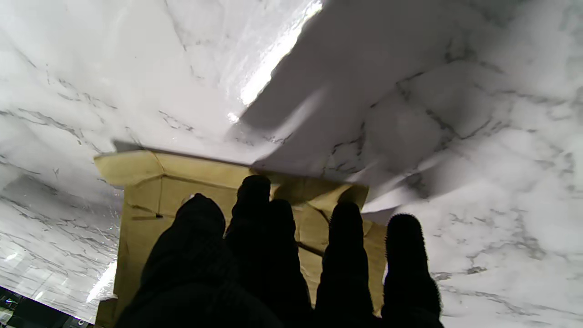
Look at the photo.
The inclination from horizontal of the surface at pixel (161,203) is 19 deg.
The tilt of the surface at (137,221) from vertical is 46 deg.
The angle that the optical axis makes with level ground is 49 deg.
